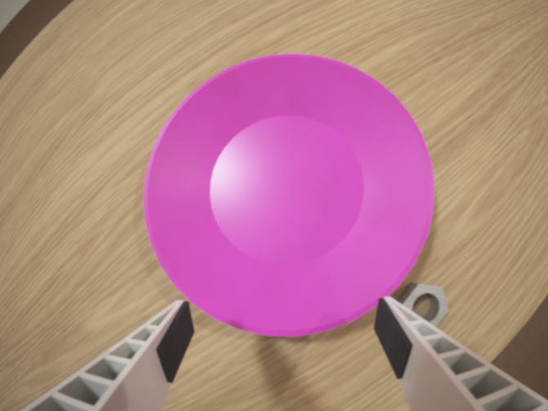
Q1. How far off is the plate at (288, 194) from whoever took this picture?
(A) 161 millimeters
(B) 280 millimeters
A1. (A)

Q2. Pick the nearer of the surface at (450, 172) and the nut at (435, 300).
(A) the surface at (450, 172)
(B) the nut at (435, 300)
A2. (B)

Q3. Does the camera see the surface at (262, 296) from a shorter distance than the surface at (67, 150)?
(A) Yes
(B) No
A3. (A)

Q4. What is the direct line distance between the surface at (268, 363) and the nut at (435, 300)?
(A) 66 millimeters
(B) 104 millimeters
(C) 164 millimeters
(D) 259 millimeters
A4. (B)

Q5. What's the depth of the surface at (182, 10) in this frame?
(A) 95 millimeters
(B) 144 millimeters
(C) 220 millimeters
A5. (C)

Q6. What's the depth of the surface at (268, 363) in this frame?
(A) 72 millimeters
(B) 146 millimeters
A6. (B)

